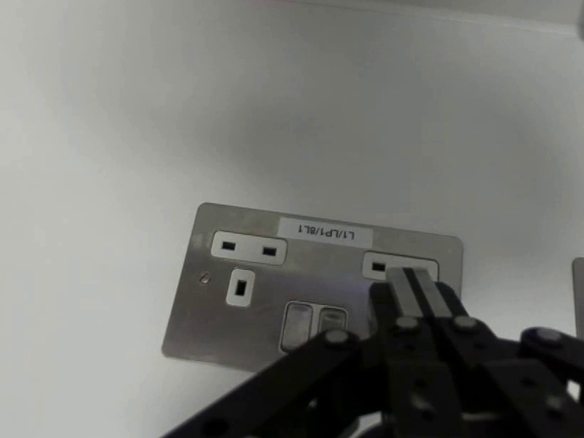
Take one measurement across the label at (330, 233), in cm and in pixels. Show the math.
True span ≈ 5.1 cm
Edges: (279, 226), (373, 239)
Apparent span = √((373 − 279)² + (239 − 226)²) = 95 px
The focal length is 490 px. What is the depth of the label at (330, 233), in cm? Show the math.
Distance = focal length × true span / apparent span = 490 × 5.1 / 95 = 26.3 cm
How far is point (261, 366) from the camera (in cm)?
23.7
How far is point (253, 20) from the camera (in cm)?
32.4
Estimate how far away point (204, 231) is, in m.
0.27
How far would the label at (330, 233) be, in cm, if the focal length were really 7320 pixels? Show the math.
Distance = focal length × true span / apparent span = 7320 × 5.1 / 95 = 393.0 cm
